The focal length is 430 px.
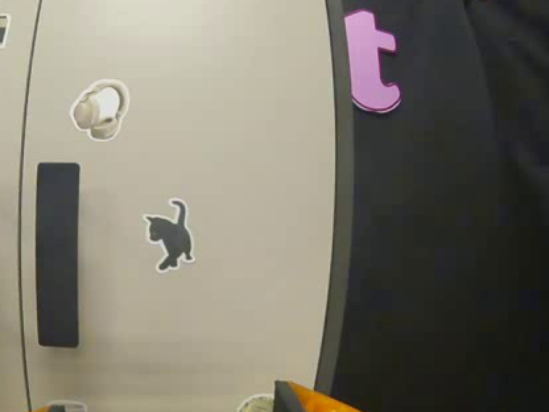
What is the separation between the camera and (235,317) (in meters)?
0.345

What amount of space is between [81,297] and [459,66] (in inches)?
42.18

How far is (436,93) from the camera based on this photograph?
993 millimetres

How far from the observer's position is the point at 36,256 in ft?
0.855

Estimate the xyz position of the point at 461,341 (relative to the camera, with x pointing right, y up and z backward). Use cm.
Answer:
(47.0, -34.8, -90.4)

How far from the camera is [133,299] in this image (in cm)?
31.7

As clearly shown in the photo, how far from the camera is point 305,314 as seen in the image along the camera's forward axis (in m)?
0.365

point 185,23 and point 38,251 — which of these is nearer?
point 38,251

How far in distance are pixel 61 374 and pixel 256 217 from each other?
8.90 inches

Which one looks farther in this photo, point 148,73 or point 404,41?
point 404,41

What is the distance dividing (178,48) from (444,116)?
85.0 centimetres

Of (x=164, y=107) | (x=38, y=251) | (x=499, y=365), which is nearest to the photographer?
(x=38, y=251)

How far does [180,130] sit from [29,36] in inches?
6.28

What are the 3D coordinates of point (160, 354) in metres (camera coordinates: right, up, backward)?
(-0.091, -0.142, -0.325)

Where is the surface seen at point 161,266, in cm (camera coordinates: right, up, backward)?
(-8.9, -5.5, -32.4)

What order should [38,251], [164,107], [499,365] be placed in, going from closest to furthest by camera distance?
[38,251], [164,107], [499,365]

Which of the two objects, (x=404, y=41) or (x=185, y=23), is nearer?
(x=185, y=23)

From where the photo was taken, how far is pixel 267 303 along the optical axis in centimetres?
35.3

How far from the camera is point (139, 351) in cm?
32.0

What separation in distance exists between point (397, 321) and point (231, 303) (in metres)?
0.696

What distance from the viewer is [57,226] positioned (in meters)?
0.265

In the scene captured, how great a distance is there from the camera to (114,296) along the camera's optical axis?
312 mm

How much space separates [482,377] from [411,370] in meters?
0.188
